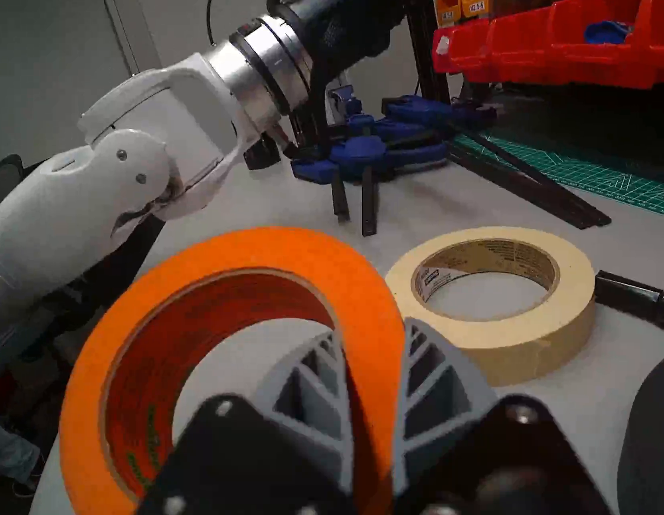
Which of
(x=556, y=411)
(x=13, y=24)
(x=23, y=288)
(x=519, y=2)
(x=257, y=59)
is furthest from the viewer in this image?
(x=13, y=24)

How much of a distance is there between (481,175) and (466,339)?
0.28 m

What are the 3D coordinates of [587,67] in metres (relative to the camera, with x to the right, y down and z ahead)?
(0.212, -0.158, 0.278)

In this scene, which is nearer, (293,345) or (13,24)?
(293,345)

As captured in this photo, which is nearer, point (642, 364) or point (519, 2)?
point (642, 364)

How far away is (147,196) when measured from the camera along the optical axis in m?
0.27

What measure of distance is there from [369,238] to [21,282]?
0.28m

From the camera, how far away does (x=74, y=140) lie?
2074mm

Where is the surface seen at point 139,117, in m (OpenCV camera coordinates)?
(-0.133, -0.094, 0.259)

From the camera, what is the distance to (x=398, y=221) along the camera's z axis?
0.36 meters

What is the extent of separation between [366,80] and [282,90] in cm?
206.2

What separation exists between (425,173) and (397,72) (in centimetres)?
192.6

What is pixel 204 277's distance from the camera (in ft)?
0.49

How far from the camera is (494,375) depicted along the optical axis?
0.17 metres

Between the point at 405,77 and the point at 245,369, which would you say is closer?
the point at 245,369

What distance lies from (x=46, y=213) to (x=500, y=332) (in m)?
0.29

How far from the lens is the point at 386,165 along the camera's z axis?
1.525 ft

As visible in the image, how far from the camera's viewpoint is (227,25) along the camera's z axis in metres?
1.99

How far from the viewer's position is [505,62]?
376 mm

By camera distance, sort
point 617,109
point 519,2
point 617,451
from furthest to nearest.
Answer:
point 617,109 > point 519,2 > point 617,451

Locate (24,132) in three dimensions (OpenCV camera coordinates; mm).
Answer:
(-1735, -669, 1992)

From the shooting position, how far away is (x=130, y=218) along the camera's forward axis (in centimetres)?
28.2

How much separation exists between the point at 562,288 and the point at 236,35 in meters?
0.28
